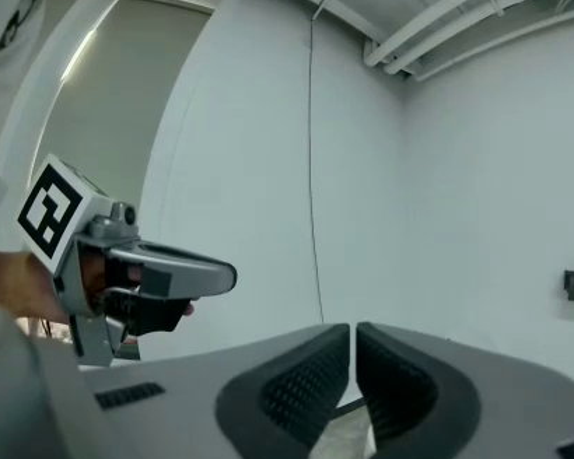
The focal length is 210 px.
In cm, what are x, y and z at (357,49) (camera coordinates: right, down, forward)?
(44.4, -136.7, 123.1)

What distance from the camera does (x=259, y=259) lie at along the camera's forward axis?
1.004m

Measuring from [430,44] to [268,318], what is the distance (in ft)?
6.203

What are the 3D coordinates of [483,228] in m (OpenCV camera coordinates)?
(1.029, 0.011, 0.812)

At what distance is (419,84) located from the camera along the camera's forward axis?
4.158 ft

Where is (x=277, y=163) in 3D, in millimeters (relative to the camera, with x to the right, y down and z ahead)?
(-53, -326, 1040)

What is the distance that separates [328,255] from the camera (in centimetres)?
112.7

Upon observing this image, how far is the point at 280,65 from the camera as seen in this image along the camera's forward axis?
1038 millimetres

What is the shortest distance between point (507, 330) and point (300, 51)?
1.976 m

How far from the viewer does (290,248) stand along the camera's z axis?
105.4 cm

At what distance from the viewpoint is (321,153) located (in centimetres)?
112.2

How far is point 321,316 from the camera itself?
1.105 metres

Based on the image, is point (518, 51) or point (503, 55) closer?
point (518, 51)

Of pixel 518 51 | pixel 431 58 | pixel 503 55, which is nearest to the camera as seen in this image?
pixel 518 51

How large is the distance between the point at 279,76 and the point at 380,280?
1378mm

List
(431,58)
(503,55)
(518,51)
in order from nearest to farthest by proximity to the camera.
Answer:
(518,51)
(503,55)
(431,58)

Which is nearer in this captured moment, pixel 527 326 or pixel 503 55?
pixel 527 326

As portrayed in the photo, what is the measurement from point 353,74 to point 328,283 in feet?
4.563

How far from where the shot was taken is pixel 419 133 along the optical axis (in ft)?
4.154

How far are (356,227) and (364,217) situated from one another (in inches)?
3.64

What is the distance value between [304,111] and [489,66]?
125.7 centimetres

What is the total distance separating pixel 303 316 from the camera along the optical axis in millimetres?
1068

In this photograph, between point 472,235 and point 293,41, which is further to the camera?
point 293,41
